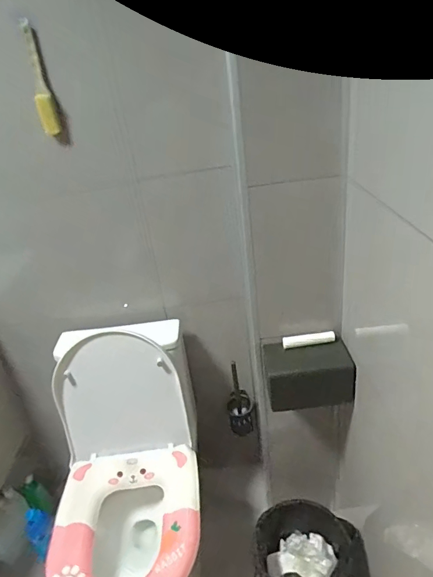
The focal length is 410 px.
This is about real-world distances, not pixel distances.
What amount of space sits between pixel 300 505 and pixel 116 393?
0.643m

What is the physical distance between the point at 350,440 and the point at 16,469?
1.072m

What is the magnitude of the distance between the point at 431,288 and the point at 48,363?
117.0 centimetres

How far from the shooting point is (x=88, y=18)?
3.302 ft

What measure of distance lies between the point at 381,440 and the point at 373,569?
0.363m

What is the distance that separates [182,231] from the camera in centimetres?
138.8

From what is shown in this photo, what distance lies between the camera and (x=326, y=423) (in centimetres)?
123.0

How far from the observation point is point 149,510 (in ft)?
4.086

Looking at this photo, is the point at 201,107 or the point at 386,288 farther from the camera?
the point at 201,107

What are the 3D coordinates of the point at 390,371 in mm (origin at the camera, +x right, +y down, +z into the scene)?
(456, 217, 1069)

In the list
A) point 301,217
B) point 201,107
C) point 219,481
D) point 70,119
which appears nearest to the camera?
point 301,217

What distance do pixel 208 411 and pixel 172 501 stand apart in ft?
1.453

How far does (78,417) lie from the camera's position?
1187 mm

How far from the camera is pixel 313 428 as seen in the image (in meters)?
1.242

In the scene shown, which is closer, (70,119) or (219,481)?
(70,119)

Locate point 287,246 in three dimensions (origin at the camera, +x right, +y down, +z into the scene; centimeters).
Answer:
(16.8, -10.0, 96.5)

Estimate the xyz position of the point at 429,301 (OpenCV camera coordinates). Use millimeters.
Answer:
(527, 31, 1014)

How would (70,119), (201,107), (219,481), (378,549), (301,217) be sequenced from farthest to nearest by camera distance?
(219,481), (201,107), (378,549), (70,119), (301,217)

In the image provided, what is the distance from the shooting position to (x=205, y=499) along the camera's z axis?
1570 millimetres

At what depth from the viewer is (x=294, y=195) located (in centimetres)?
90.4

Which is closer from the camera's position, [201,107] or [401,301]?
[401,301]

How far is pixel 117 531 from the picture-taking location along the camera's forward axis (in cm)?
120.4

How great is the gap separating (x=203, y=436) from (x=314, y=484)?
463mm
